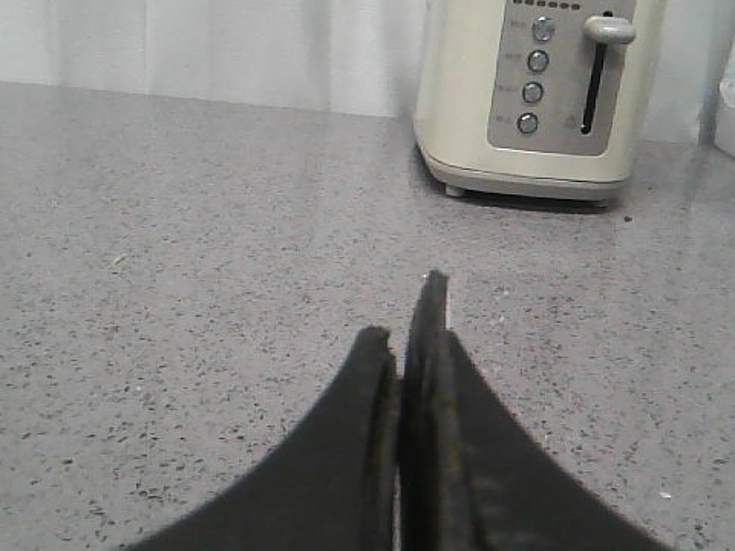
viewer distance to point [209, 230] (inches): 17.5
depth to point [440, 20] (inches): 20.2
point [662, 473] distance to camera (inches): 10.5
